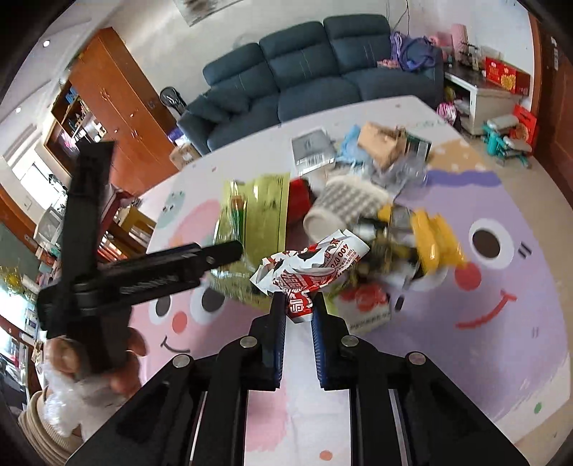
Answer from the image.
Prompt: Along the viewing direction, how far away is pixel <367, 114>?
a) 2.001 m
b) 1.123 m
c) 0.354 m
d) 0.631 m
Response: c) 0.354 m

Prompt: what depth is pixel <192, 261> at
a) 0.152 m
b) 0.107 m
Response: a) 0.152 m

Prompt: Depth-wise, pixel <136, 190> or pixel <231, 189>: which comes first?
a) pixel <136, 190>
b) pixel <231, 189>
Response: b) pixel <231, 189>

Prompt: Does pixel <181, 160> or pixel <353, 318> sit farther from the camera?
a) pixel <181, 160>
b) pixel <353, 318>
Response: a) pixel <181, 160>

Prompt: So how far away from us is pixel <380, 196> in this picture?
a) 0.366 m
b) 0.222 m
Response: b) 0.222 m

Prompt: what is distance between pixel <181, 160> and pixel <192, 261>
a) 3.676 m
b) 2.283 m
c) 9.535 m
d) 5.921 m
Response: b) 2.283 m

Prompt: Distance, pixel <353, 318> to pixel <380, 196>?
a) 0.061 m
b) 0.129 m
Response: b) 0.129 m

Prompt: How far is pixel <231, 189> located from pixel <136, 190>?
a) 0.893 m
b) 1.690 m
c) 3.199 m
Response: c) 3.199 m

